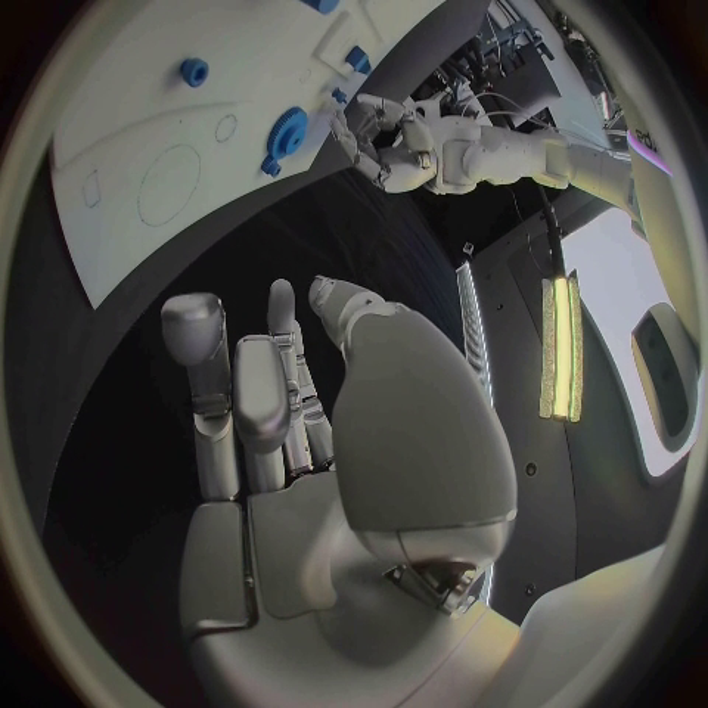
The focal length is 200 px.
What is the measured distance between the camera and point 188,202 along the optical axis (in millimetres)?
137

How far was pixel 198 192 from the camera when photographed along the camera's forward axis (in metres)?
0.141
